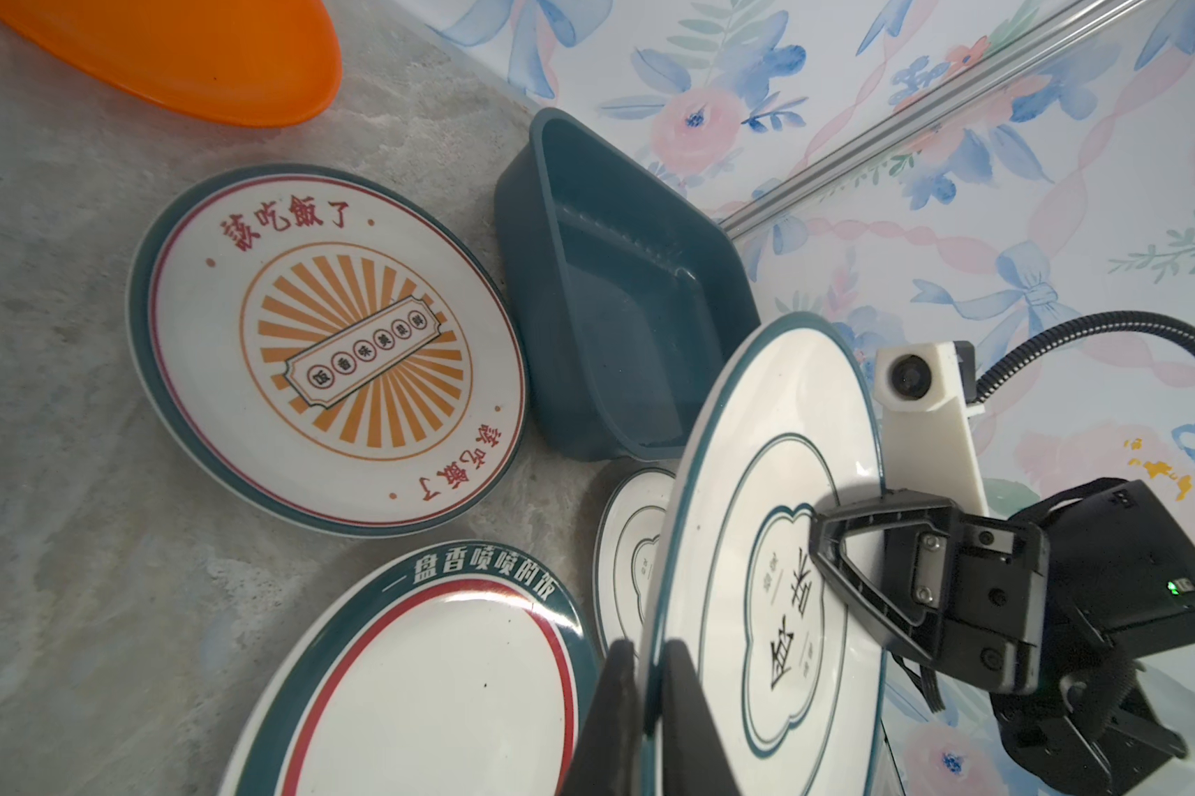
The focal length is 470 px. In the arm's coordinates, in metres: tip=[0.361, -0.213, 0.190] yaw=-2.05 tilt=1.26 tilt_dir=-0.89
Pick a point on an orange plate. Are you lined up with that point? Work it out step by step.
Orange plate: pixel (215, 40)
Where the gripper would land if lowered vertically: (317, 691)
Gap right in the image: about -0.139 m
Gap up in the image: about 0.252 m
Image right, in the arm's axes = (cos(yaw), sin(yaw)) = (cos(-2.05), sin(-2.05)) = (-0.461, -0.887)
Image up, in the arm's axes = (-sin(yaw), cos(yaw)) = (0.887, -0.461)
Move = gap right * image right + gap up * image up = -0.139 * (-0.461, -0.887) + 0.252 * (0.887, -0.461) = (0.288, 0.007) m
Target = tip + move = (0.361, -0.213) + (0.288, 0.007) = (0.649, -0.206) m
Length of the move = sqrt(0.288^2 + 0.007^2) = 0.288 m
Lined up (within 0.02 m)? 0.288 >= 0.02, so no
